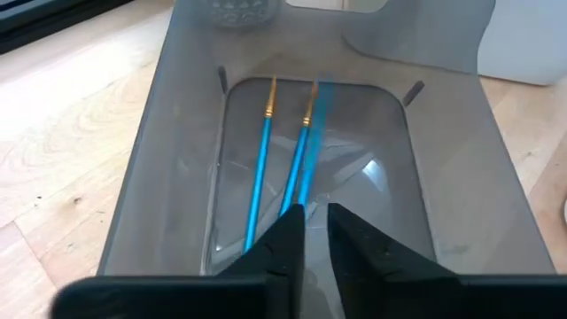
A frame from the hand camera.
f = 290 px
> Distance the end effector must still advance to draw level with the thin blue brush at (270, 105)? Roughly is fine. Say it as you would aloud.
Three inches
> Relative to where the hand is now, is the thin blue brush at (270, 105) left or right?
Left
